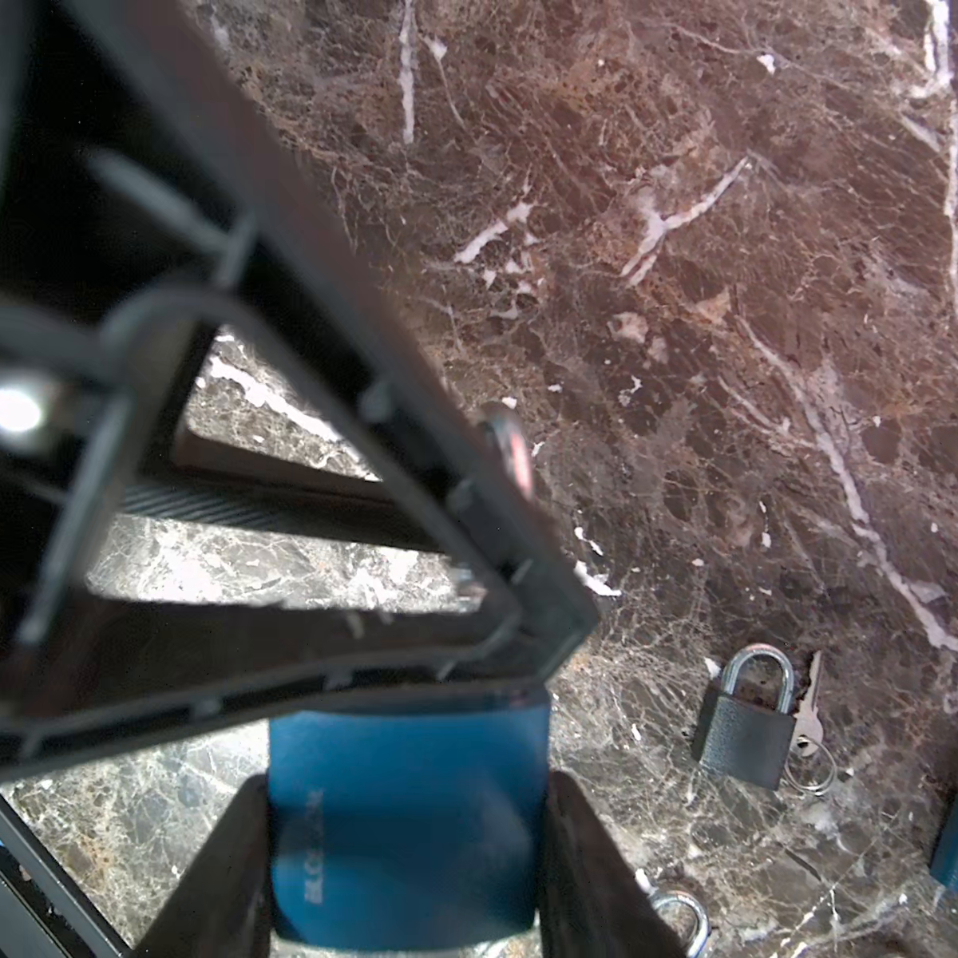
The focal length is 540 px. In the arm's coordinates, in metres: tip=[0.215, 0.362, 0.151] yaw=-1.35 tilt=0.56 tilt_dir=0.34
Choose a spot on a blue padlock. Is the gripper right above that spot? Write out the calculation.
Blue padlock: pixel (403, 837)
Going straight down, the gripper lands at: (394, 803)
Offset right in the picture ≈ 0.003 m
Offset up in the picture ≈ 0.002 m
Picture right, in the arm's axes = (cos(yaw), sin(yaw)) = (cos(-1.35), sin(-1.35)) = (0.219, -0.976)
Picture up, in the arm's axes = (-sin(yaw), cos(yaw)) = (0.976, 0.219)
Move = offset right × picture right + offset up × picture up = 0.003 × (0.219, -0.976) + 0.002 × (0.976, 0.219) = (0.003, -0.002) m
New position = tip + move = (0.215, 0.362) + (0.003, -0.002) = (0.218, 0.360) m
Distance to move = √(0.003² + (-0.002)²) = 0.004 m
Lined up (within 0.02 m)? 0.004 < 0.02, so yes
